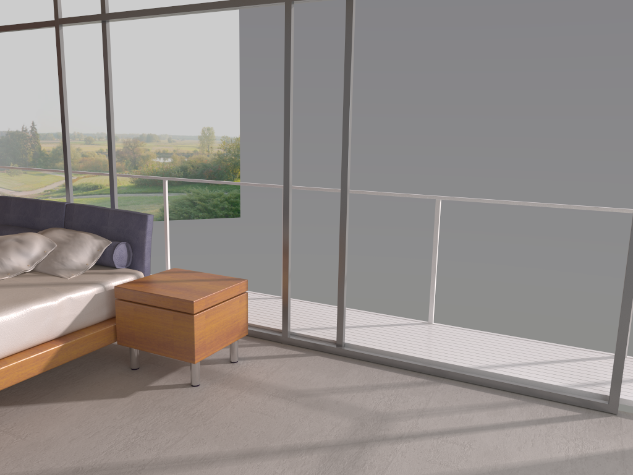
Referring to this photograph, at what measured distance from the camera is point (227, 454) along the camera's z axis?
8.68 ft

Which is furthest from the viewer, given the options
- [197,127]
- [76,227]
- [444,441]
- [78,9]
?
[197,127]

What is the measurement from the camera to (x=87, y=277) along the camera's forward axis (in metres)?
3.59

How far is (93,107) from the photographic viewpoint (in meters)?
21.9

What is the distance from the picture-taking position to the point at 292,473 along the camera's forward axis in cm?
251

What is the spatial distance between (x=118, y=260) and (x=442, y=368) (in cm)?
232

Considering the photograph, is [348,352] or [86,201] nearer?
[348,352]

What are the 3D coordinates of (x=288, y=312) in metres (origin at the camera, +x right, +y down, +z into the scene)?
(-0.20, 0.54, 3.98)

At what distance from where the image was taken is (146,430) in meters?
2.84

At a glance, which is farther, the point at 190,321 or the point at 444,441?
the point at 190,321

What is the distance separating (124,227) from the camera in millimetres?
3978

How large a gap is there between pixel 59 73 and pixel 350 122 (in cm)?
269

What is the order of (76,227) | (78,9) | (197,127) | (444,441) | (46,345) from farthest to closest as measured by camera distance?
(197,127)
(78,9)
(76,227)
(46,345)
(444,441)

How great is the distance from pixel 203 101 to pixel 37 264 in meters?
21.0

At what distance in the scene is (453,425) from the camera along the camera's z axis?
295 cm

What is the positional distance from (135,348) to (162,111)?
69.4ft

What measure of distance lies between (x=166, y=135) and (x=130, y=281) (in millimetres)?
20914

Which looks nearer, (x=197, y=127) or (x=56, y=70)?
(x=56, y=70)

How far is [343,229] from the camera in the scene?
3.72m

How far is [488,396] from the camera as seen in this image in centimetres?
329

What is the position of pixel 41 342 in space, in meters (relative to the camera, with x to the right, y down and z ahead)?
(-1.57, 0.60, 3.12)

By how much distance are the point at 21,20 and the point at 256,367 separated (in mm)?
21796

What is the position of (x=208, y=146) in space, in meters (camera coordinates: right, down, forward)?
(-4.76, -3.97, 24.06)
